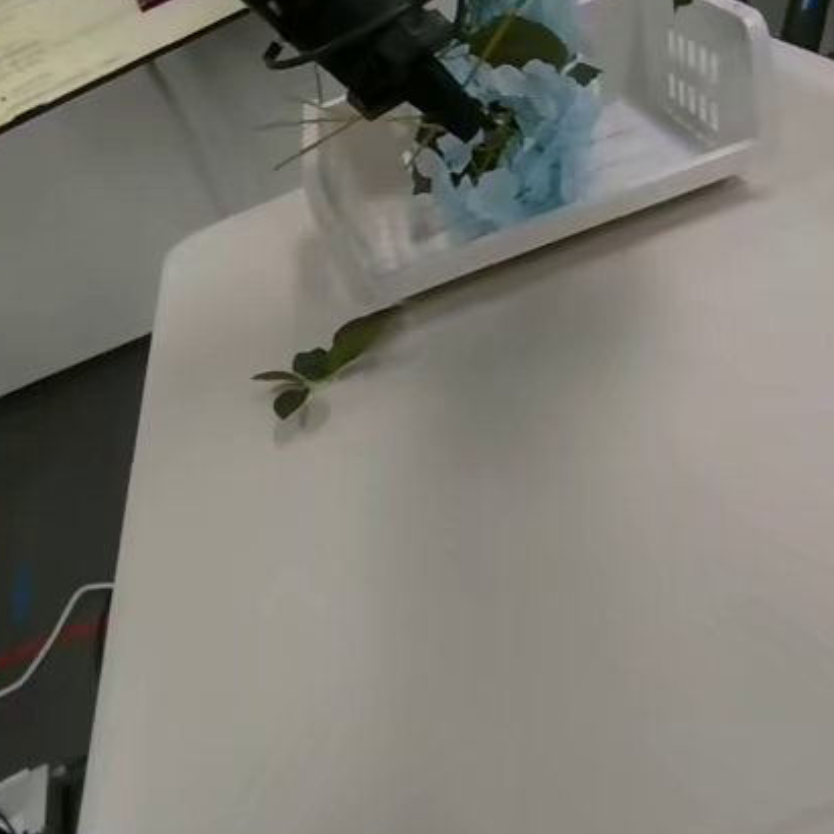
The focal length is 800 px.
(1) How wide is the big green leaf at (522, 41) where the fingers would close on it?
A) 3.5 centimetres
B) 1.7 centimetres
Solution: A) 3.5 centimetres
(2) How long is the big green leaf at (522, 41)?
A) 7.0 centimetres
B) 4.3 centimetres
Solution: A) 7.0 centimetres
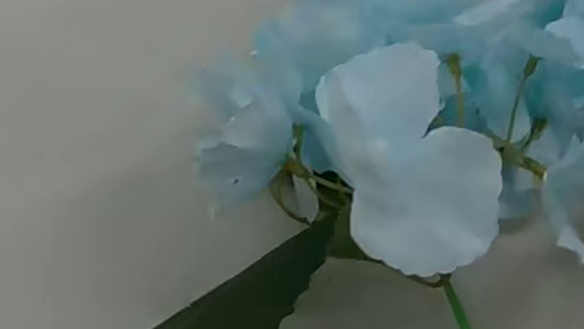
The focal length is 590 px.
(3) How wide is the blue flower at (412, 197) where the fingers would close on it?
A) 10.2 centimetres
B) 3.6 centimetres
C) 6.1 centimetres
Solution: B) 3.6 centimetres
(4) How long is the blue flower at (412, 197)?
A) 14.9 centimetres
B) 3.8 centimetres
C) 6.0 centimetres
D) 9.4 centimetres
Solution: C) 6.0 centimetres
